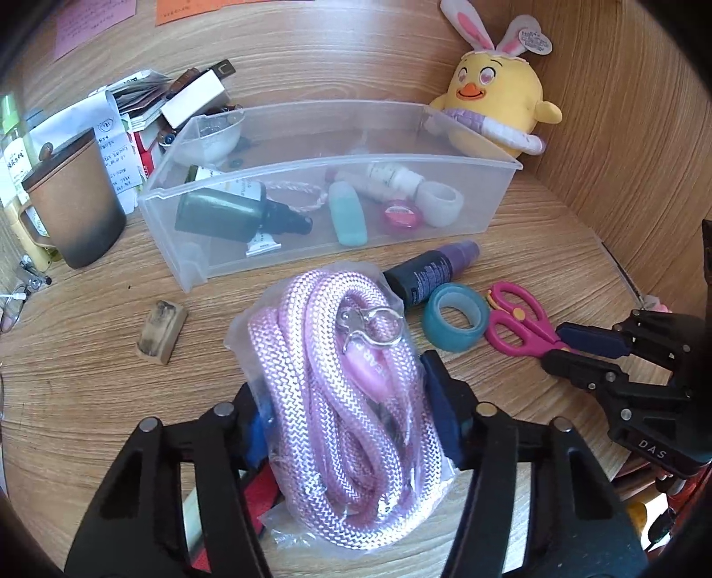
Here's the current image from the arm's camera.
Input: Figure out whether the dark green bottle located at (222, 213) or the teal tube located at (347, 213) is nearer the camera.
A. the dark green bottle
B. the teal tube
Output: A
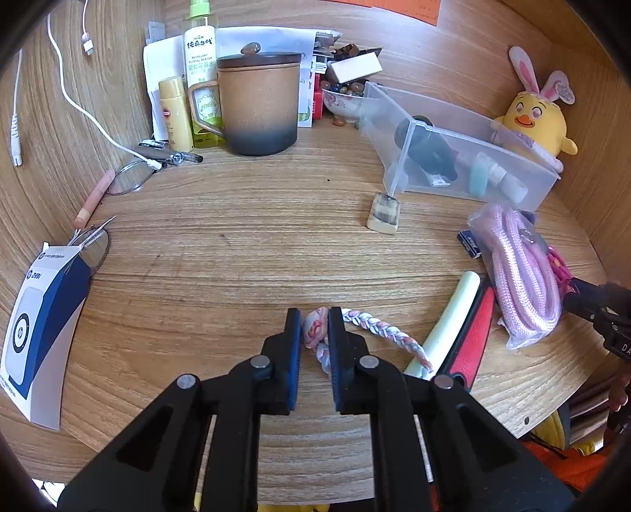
Input: Figure out whether the point at (493, 393) or the point at (271, 62) is nearer the camera.
A. the point at (493, 393)
B. the point at (271, 62)
Output: A
